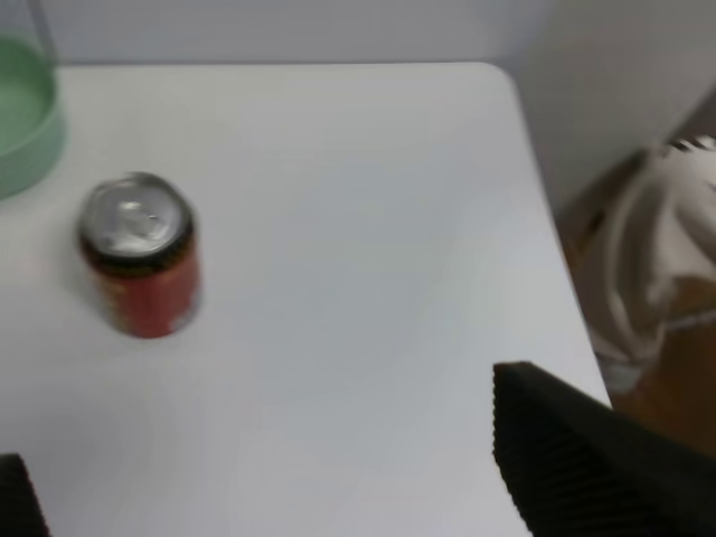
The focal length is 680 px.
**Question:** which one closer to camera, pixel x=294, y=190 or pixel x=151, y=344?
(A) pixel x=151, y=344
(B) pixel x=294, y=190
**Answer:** (A) pixel x=151, y=344

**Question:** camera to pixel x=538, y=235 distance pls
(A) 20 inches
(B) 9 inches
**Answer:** (A) 20 inches

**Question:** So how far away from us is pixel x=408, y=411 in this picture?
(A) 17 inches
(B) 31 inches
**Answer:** (A) 17 inches

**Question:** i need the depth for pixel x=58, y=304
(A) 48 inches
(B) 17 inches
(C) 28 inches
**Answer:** (B) 17 inches

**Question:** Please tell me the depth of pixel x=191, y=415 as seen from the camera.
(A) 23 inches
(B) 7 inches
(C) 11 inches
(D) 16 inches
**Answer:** (D) 16 inches

